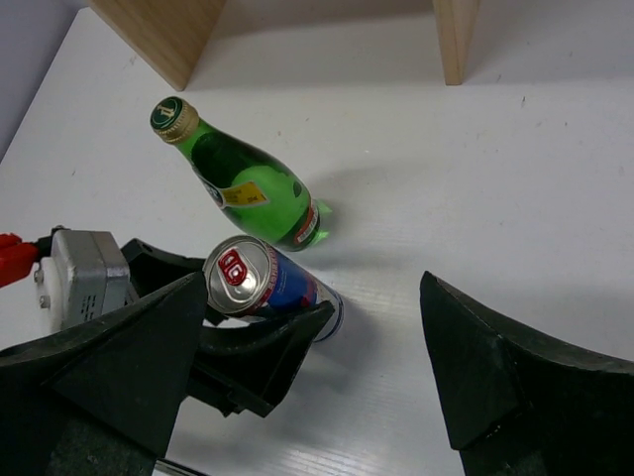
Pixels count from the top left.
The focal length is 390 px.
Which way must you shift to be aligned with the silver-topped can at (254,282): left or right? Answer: Left for the silver-topped can at (254,282).
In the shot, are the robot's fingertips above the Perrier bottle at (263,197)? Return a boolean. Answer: False.
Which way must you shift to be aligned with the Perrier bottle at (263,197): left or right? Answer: Left for the Perrier bottle at (263,197).
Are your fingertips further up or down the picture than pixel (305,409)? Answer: The fingertips are further up in the picture.
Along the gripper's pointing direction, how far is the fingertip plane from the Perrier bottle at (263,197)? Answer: 13.4 centimetres more.
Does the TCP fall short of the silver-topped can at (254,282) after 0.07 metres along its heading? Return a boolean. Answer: False
